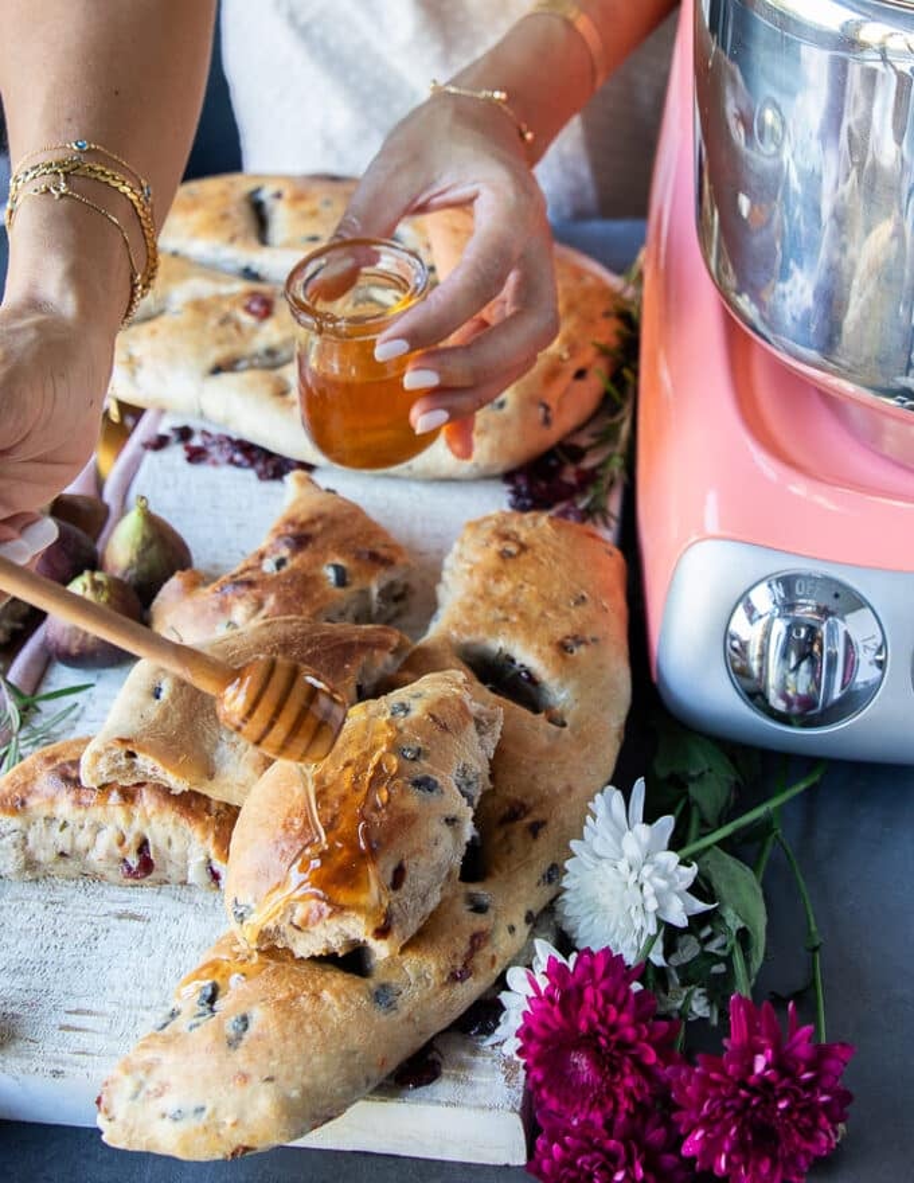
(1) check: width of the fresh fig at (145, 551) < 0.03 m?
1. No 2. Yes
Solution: 1
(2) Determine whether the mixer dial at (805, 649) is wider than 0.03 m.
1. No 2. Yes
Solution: 2
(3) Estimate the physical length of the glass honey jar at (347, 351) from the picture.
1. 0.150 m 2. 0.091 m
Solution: 2
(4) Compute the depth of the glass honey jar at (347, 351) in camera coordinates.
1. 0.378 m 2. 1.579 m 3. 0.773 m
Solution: 3
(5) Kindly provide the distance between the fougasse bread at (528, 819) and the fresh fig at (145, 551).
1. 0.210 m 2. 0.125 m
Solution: 1
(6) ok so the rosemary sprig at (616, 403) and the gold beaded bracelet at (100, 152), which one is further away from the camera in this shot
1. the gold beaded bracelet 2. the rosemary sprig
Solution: 2
